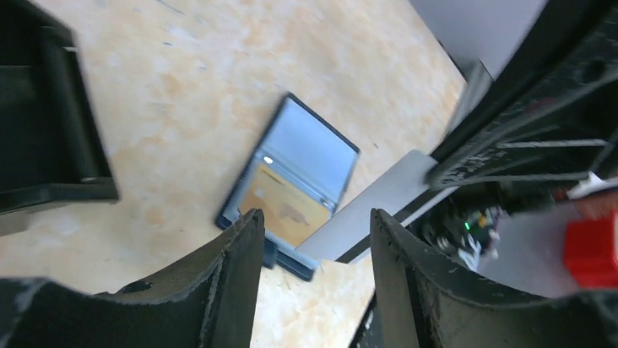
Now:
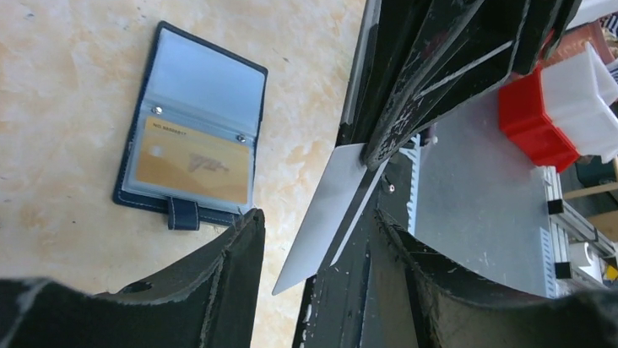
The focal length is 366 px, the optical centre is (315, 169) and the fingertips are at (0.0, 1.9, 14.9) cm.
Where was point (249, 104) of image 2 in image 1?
[338, 174]
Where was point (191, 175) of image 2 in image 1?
[279, 220]
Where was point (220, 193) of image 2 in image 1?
[298, 244]
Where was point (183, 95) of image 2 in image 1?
[290, 153]
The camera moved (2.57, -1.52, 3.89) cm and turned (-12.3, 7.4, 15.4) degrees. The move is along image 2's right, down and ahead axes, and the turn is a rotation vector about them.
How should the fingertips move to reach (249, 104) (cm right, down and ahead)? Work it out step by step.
Match in image 1: (338, 174)
Lens distortion: small
Without the rotation = (338, 174) rotated by (12.3, -7.4, -15.4) degrees = (281, 95)
Disparity in x = 281 − 249 = 32 px
Pixels from centre = 281 − 315 = -34 px
Depth = (focal length × move right − pixels from centre × move ahead) / disparity = (366 × 2.57 − (-34) × 3.89) / 32 = (940.62 − (-132.26)) / 32 = 1072.88 / 32 = 33.5 cm
Right of the camera = (x − centre x) × depth / focal length = (249 − 315) × 33.5 / 366 = -6.0 cm
Down from the camera = (y − centre y) × depth / focal length = (104 − 169) × 33.5 / 366 = -5.9 cm
From the fingertips = (right, down, depth) − fingertips = (-6.0, -5.9, 33.5) − (0.0, 1.9, 14.9) = (-6.0, -7.8, 18.6) cm
Between the fingers? no
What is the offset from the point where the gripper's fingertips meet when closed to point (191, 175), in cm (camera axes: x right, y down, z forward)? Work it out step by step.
Match in image 1: (279, 220)
Lens distortion: small
Without the rotation = (279, 220) rotated by (12.3, -7.4, -15.4) degrees = (236, 156)
Disparity in x = 236 − 191 = 45 px
Pixels from centre = 236 − 315 = -79 px
Depth = (focal length × move right − pixels from centre × move ahead) / disparity = (366 × 2.57 − (-79) × 3.89) / 45 = (940.62 − (-307.31)) / 45 = 1247.93 / 45 = 27.7 cm
Right of the camera = (x − centre x) × depth / focal length = (191 − 315) × 27.7 / 366 = -9.4 cm
Down from the camera = (y − centre y) × depth / focal length = (175 − 169) × 27.7 / 366 = 0.5 cm
From the fingertips = (right, down, depth) − fingertips = (-9.4, 0.5, 27.7) − (0.0, 1.9, 14.9) = (-9.4, -1.4, 12.8) cm
Between the fingers? no
